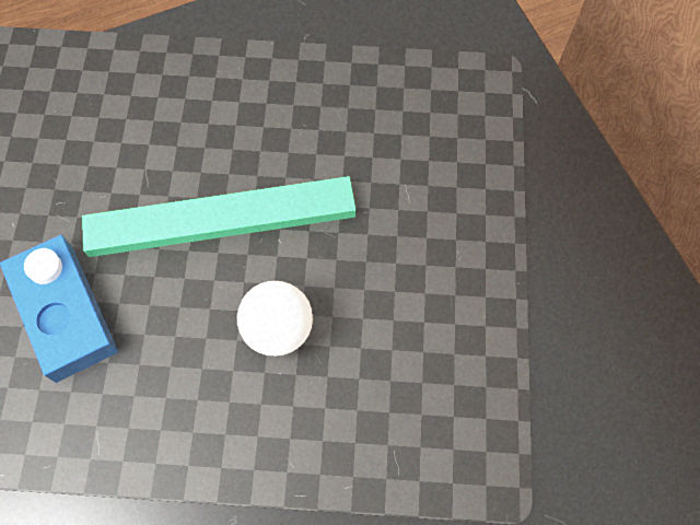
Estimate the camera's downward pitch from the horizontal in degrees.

68

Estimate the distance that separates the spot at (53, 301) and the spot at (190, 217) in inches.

3.5

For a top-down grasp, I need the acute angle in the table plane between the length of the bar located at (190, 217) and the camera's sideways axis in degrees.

9

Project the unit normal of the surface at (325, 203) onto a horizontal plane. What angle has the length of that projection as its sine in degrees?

0

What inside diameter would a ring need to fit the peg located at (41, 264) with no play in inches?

0.7

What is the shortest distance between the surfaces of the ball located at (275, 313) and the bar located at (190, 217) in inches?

1.7

